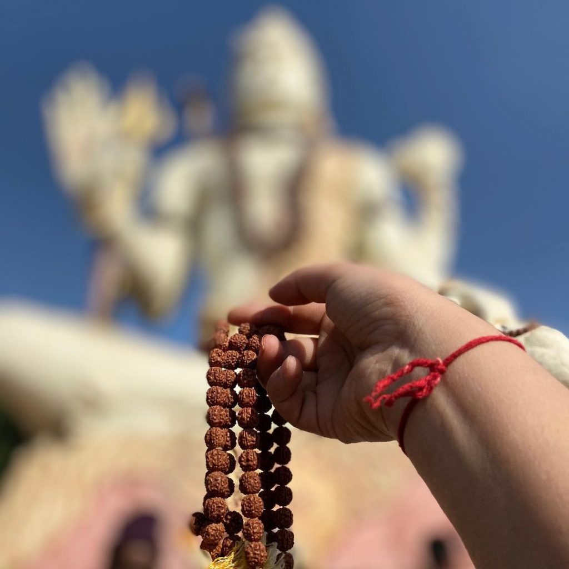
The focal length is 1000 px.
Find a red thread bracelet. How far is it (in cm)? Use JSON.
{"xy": [424, 381], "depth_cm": 38.6}
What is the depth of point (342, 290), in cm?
44.5
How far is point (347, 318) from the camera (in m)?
0.442
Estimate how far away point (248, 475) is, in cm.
44.1
